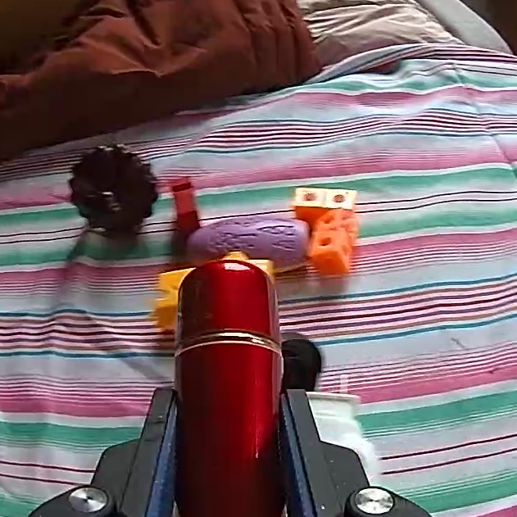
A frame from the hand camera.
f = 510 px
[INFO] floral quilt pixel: No floral quilt in this image
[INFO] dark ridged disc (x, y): (112, 188)
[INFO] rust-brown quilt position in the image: (141, 43)
